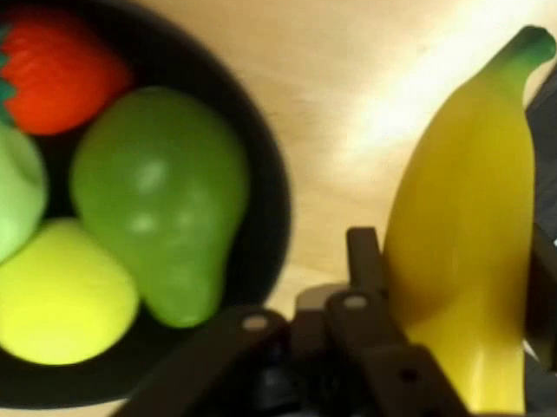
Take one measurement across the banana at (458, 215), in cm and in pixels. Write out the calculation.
True span ≈ 3.4 cm
Edge pixels: (391, 210), (533, 222)
Span in the image = √((533 - 391)² + (222 - 210)²) = 143 px
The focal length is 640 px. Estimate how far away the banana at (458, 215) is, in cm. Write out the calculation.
Depth = focal length · true span / span in the image = 640 · 3.4 / 143 = 15.2 cm
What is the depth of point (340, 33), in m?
0.27
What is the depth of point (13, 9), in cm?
20.2
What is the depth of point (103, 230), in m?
0.23
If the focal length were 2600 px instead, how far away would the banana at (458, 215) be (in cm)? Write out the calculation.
Depth = focal length · true span / span in the image = 2600 · 3.4 / 143 = 61.8 cm
